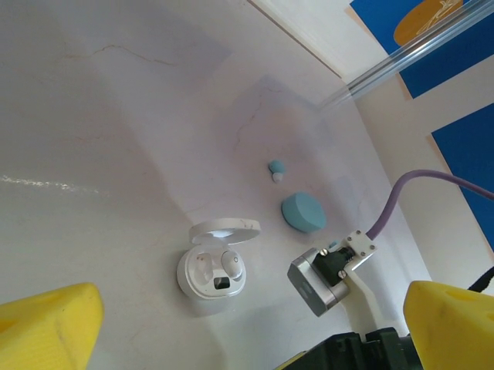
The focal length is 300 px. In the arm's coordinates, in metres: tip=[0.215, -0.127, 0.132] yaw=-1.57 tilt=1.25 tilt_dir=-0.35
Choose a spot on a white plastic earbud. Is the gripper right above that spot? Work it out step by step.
White plastic earbud: at (230, 258)
Spot straight below the gripper: (89, 346)
Offset right in the picture: about 0.079 m
Offset up in the picture: about 0.069 m
Picture right, in the arm's axes = (cos(yaw), sin(yaw)) = (cos(-1.57), sin(-1.57)) = (0.001, -1.000)
Picture up, in the arm's axes = (-sin(yaw), cos(yaw)) = (1.000, 0.001)
Move = offset right * picture right + offset up * picture up = 0.079 * (0.001, -1.000) + 0.069 * (1.000, 0.001) = (0.069, -0.079) m
New position = tip + move = (0.215, -0.127) + (0.069, -0.079) = (0.284, -0.206) m
Distance to move = sqrt(0.069^2 + (-0.079)^2) = 0.105 m
Lined up (within 0.02 m)? 0.105 >= 0.02, so no
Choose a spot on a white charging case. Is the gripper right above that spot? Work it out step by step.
White charging case: at (203, 277)
Spot straight below the gripper: (89, 346)
Offset right in the picture: about 0.059 m
Offset up in the picture: about 0.050 m
Picture right, in the arm's axes = (cos(yaw), sin(yaw)) = (cos(-1.57), sin(-1.57)) = (0.001, -1.000)
Picture up, in the arm's axes = (-sin(yaw), cos(yaw)) = (1.000, 0.001)
Move = offset right * picture right + offset up * picture up = 0.059 * (0.001, -1.000) + 0.050 * (1.000, 0.001) = (0.050, -0.059) m
New position = tip + move = (0.215, -0.127) + (0.050, -0.059) = (0.265, -0.186) m
Distance to move = sqrt(0.050^2 + (-0.059)^2) = 0.077 m
Lined up (within 0.02 m)? 0.077 >= 0.02, so no
